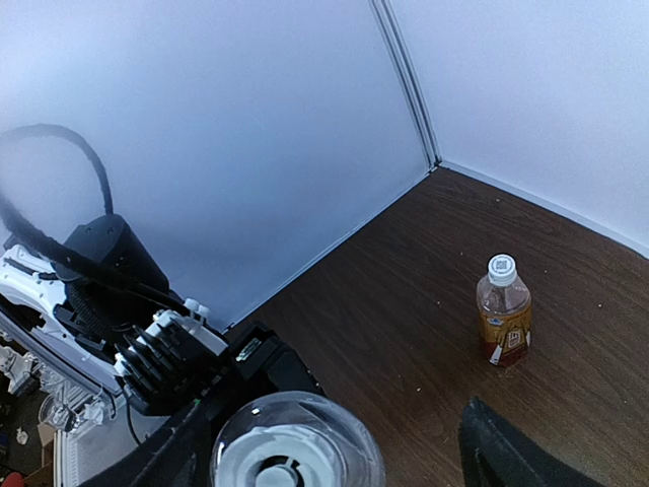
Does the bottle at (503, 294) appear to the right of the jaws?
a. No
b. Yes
b. Yes
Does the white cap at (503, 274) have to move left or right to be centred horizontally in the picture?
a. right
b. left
b. left
